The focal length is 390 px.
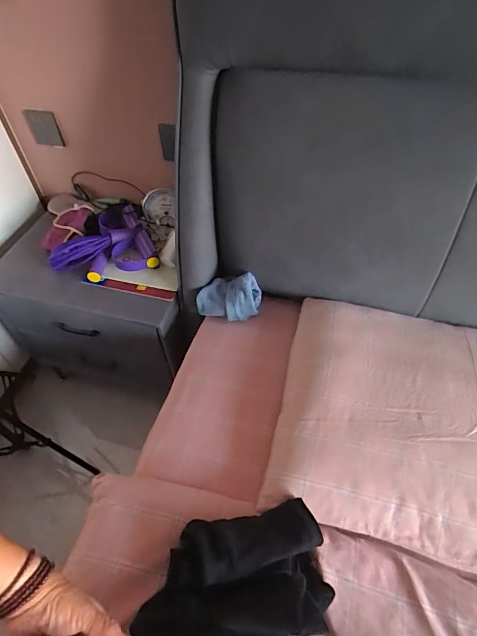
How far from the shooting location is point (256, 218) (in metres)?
0.793

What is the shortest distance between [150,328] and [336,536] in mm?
561

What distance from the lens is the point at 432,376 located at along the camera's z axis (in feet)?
2.233

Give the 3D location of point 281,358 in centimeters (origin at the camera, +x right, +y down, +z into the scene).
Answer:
(8.5, 7.8, 75.9)

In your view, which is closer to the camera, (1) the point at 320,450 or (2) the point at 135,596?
(2) the point at 135,596

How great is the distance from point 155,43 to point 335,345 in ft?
2.088

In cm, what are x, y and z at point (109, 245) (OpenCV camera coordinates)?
(-34.0, -19.1, 102.9)

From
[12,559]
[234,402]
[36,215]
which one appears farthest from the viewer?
[36,215]

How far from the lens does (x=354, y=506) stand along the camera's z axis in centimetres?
58.0

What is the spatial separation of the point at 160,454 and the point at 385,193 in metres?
0.602

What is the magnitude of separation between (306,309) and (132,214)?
1.901 ft

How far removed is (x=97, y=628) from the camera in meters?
0.367

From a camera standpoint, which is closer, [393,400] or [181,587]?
[181,587]

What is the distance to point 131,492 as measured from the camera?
616 millimetres

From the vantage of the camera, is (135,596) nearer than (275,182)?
Yes

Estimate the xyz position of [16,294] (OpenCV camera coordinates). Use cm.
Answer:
(-55.5, -6.0, 97.5)

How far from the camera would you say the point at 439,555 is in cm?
56.4

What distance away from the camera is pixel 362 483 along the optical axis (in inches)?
23.07

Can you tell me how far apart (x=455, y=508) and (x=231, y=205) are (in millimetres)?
659

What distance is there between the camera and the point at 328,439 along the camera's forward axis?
623mm

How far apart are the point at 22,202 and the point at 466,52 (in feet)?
4.534

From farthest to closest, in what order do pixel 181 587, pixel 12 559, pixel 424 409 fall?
pixel 424 409 > pixel 181 587 > pixel 12 559

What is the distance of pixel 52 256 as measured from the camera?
98.2 centimetres
